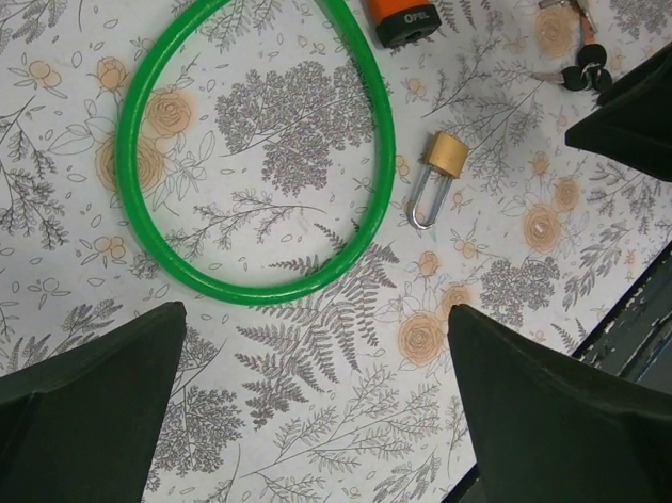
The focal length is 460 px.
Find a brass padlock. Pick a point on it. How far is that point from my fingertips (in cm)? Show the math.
Where the fingertips would meet: at (316, 310), depth ≈ 14.9 cm
Brass padlock: at (448, 153), depth ≈ 34.3 cm
Ahead = object depth - fingertip depth = 34.3 - 14.9 = 19.4 cm
Right of the fingertips ≈ 9.6 cm
Down from the fingertips ≈ -9.2 cm
Straight-line distance = √(ahead² + right² + down²) = √(19.4² + 9.6² + (-9.2)²) = 23.5 cm
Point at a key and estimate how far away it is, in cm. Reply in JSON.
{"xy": [571, 79], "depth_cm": 39.6}
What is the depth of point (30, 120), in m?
0.264
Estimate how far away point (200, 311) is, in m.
0.295
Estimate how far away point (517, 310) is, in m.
0.382
